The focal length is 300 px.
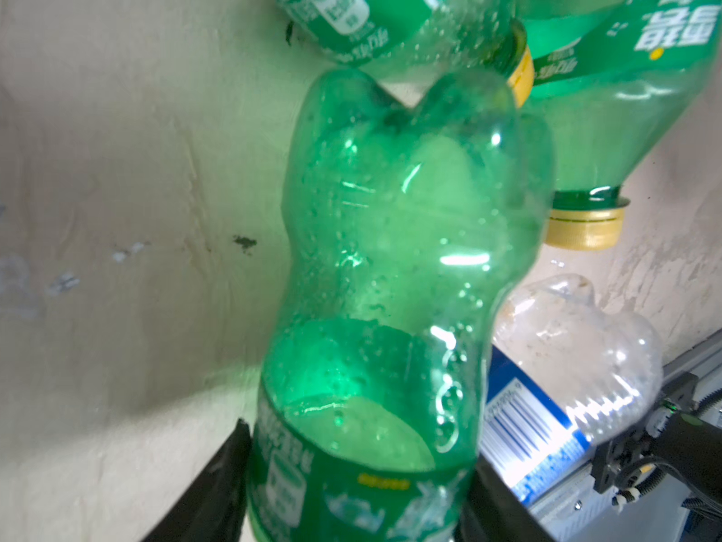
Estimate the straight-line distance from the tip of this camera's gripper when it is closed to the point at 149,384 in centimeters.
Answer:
6.9

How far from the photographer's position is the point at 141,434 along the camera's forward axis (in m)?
0.105

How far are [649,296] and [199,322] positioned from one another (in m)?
0.358

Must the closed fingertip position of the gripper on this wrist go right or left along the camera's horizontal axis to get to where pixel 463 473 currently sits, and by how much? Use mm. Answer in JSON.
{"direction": "right", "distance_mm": 29}

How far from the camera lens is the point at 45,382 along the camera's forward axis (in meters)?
0.088

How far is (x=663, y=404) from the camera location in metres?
0.340

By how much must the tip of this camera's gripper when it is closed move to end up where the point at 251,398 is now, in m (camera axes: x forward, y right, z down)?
(0.027, -0.039, 0.000)

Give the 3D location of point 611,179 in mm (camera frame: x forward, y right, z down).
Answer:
(126, 100, -35)

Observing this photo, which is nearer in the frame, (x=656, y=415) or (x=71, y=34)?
(x=71, y=34)

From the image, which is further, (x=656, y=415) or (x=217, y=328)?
(x=656, y=415)

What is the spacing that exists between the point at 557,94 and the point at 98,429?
0.194 m

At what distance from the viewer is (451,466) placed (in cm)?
6.9

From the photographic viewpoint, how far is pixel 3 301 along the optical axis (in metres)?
0.079

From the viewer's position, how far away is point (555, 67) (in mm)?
109

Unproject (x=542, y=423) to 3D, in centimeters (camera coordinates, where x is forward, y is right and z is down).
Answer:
(11.4, 6.4, 5.1)

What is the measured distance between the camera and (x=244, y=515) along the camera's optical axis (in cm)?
7.2

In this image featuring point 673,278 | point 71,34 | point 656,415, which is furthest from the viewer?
point 656,415

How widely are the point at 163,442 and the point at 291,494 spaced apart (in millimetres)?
76

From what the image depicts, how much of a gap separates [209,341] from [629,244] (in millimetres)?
295

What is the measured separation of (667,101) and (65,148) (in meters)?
0.186

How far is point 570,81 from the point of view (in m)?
0.108

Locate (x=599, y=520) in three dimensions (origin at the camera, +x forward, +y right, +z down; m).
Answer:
(0.364, 0.267, 0.262)

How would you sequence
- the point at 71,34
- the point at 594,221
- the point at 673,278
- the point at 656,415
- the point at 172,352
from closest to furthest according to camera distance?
1. the point at 71,34
2. the point at 172,352
3. the point at 594,221
4. the point at 673,278
5. the point at 656,415

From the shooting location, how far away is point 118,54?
7.7 cm

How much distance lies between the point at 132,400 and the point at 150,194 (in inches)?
2.60

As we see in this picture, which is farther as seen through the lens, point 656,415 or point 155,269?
point 656,415

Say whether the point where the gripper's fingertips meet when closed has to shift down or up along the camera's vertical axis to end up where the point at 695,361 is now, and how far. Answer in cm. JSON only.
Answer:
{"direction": "down", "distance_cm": 5.3}
